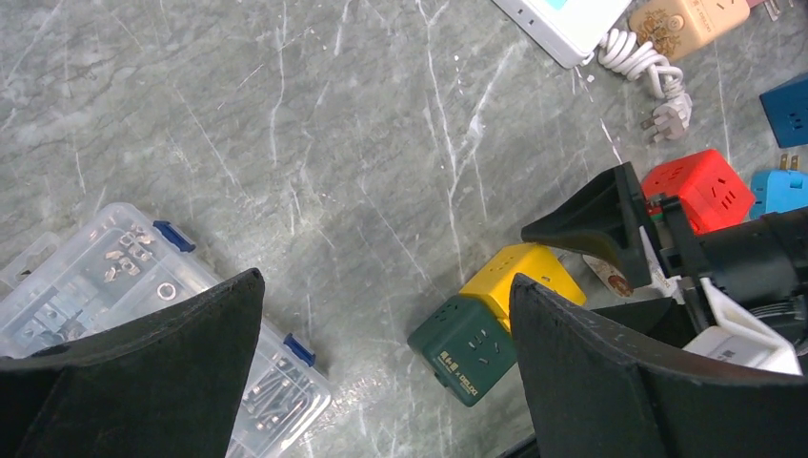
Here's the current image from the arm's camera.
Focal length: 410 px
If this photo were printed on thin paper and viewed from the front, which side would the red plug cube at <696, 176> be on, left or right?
right
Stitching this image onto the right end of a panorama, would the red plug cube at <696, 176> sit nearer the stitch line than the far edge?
no
